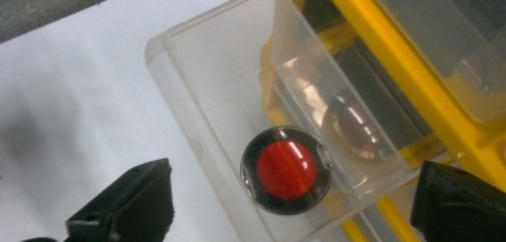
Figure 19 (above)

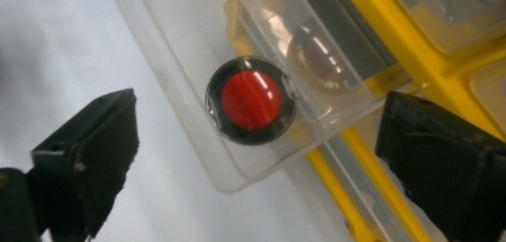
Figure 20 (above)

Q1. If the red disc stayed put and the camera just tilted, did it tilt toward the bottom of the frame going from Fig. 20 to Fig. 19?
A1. no

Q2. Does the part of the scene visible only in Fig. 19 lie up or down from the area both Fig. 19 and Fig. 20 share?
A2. up

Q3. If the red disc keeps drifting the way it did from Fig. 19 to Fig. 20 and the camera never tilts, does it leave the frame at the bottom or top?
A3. top

